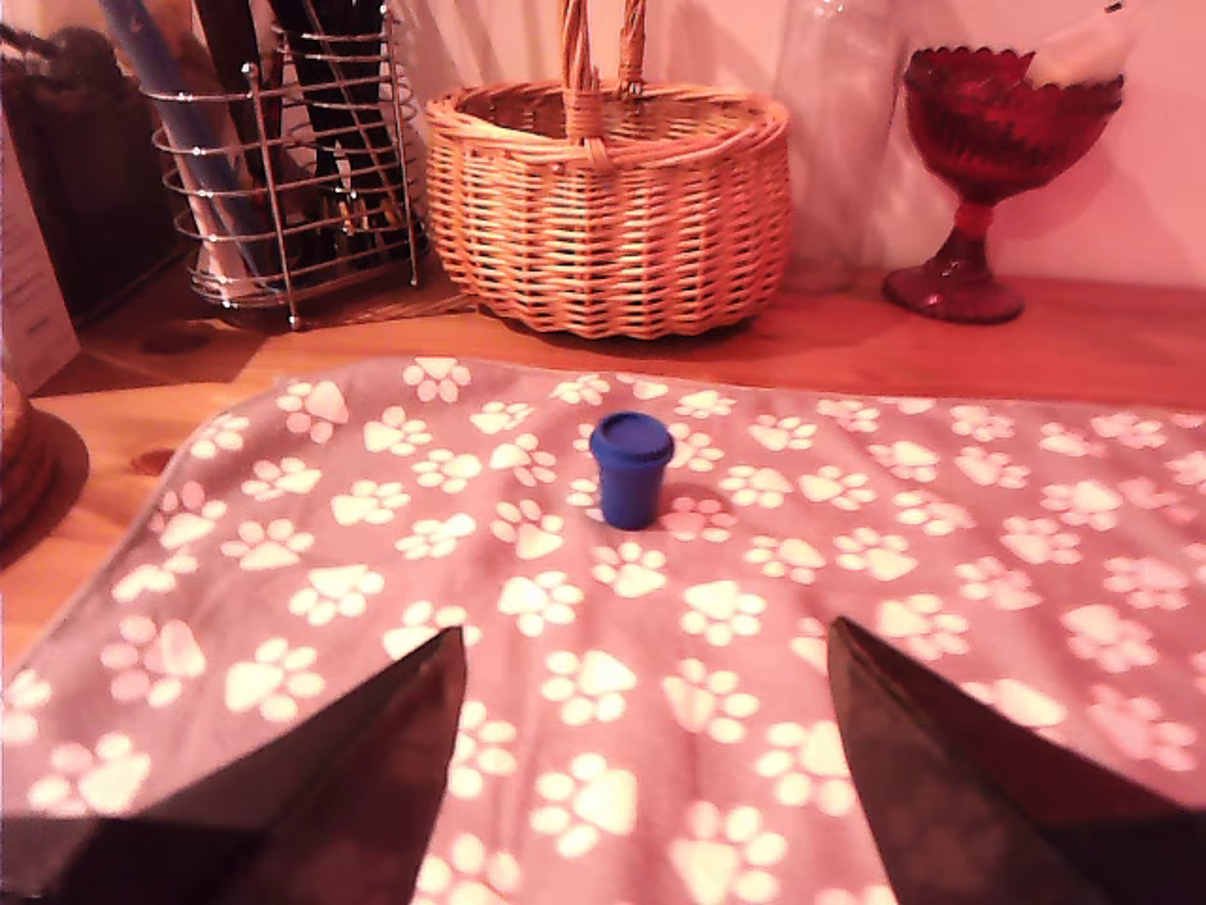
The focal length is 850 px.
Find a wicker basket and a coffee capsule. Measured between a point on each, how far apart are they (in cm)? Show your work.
Wicker basket: pixel (607, 200), depth: about 44.6 cm
Coffee capsule: pixel (630, 466), depth: about 34.0 cm
Offset across the image: about 13.9 cm
Depth offset = 44.6 - 34.0 = 10.6 cm
Distance = sqrt(offset across the image^2 + depth offset^2) = sqrt(13.9^2 + 10.6^2) = 17.5 cm
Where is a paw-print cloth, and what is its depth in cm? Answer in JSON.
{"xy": [756, 568], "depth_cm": 34.4}
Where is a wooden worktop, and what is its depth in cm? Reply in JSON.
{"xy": [1054, 342], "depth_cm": 54.2}
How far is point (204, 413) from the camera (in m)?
0.436
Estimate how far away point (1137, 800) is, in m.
0.077
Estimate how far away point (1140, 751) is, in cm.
27.7
